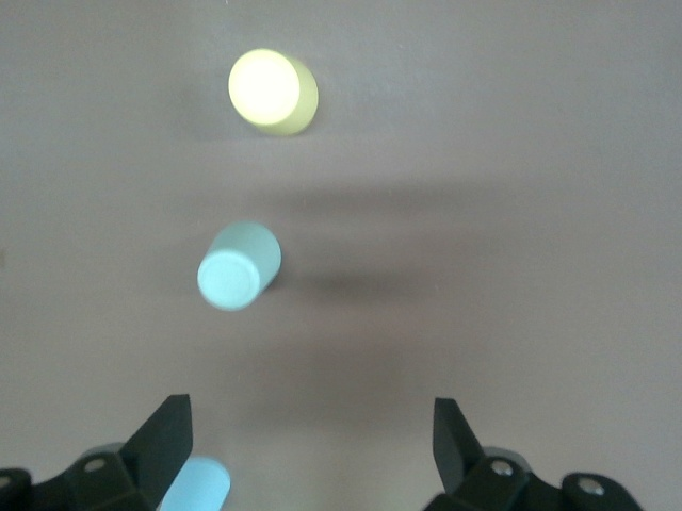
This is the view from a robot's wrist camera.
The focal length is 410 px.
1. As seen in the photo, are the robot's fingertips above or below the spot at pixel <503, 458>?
above
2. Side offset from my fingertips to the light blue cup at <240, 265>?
left 77 millimetres
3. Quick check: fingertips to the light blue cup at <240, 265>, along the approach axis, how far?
202 millimetres
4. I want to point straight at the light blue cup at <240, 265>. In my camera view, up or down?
up
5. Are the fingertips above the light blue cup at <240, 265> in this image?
no
